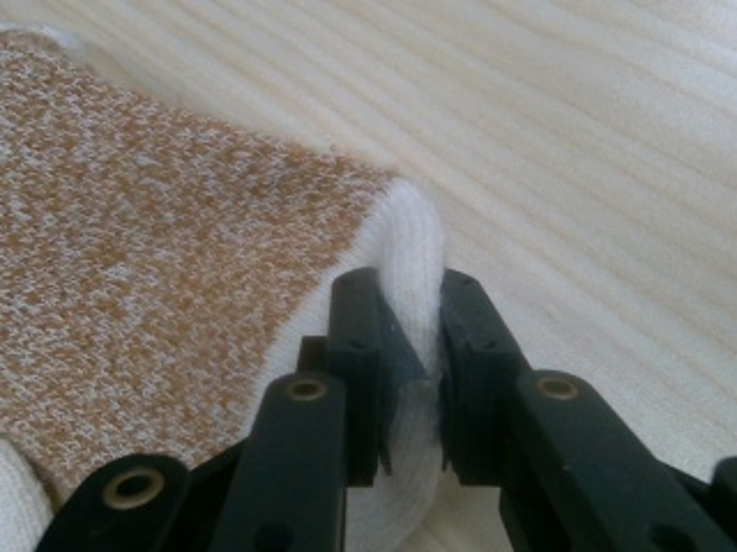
Q1. Need depth of the spot at pixel (733,396) from the camera.
(a) 18.9cm
(b) 10.8cm
A1. (b)

Q2. depth of the spot at pixel (413,95) relative to the spot at pixel (652,403), how much more
(a) 1.7cm
(b) 6.6cm
(c) 3.4cm
A2. (c)

Q3. Who's farther from the camera here, the spot at pixel (342,419) or the spot at pixel (431,40)?
(a) the spot at pixel (431,40)
(b) the spot at pixel (342,419)
A3. (a)

Q4. The spot at pixel (374,240) and the spot at pixel (210,28): which one is nearer to the camera?
(a) the spot at pixel (374,240)
(b) the spot at pixel (210,28)
A4. (a)

Q5. Roughly how far is the spot at pixel (652,403) from the spot at pixel (733,396) in the actual scene?
A5. 1.6cm

